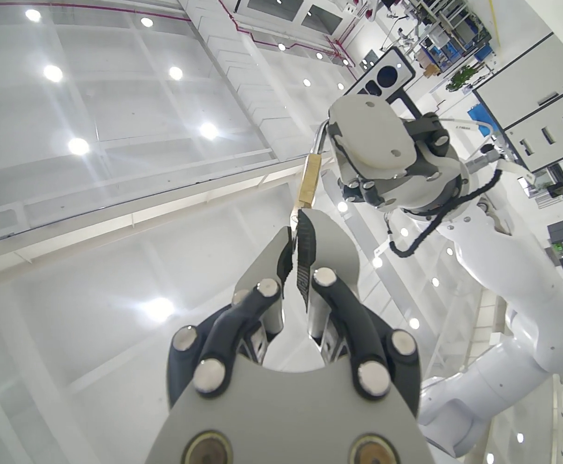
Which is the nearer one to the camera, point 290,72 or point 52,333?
point 52,333

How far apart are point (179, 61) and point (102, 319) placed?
5253mm

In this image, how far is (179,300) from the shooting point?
3203 mm

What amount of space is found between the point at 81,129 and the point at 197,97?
2228 millimetres

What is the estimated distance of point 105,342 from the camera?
248.7cm

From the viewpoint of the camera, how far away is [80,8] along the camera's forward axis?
13.642 feet

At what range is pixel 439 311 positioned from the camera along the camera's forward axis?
4.712 metres

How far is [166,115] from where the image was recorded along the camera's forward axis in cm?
416.9

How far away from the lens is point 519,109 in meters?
1.188

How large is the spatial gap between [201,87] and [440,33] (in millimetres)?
4741

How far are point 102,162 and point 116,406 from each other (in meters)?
3.488

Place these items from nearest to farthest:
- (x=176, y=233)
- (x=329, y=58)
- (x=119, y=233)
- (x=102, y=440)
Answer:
(x=102, y=440) < (x=119, y=233) < (x=176, y=233) < (x=329, y=58)

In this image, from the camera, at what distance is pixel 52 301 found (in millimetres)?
2408

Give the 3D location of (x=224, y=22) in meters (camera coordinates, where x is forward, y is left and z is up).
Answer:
(4.904, 1.363, 5.005)

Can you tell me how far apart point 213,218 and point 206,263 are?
30.53 inches

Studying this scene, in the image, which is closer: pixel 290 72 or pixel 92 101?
pixel 92 101

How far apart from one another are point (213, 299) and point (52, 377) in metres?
1.982

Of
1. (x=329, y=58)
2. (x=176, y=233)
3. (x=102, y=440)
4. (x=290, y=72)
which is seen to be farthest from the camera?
(x=329, y=58)

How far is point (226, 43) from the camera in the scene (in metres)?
4.750

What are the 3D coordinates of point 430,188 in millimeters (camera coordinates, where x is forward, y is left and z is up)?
(183, -126, 37)

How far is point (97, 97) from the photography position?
373.2 centimetres

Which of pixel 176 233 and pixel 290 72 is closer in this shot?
pixel 176 233

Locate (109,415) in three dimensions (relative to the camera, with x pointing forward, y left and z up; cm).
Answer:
(224.0, 186.5, -199.3)
